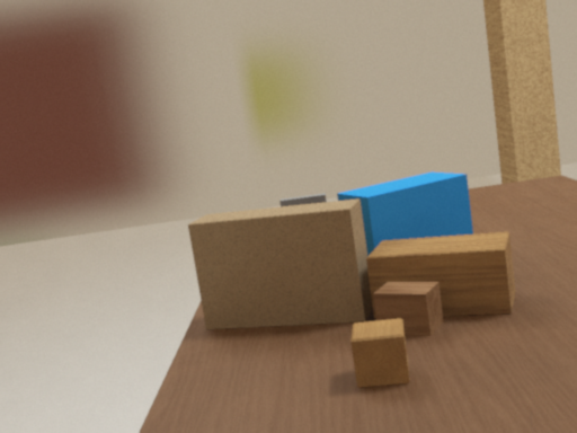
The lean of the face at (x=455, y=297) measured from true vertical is 0 degrees.
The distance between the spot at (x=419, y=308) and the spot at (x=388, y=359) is 96 mm.
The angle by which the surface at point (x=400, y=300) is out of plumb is 1 degree.
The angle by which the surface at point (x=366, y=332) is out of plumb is 89 degrees.
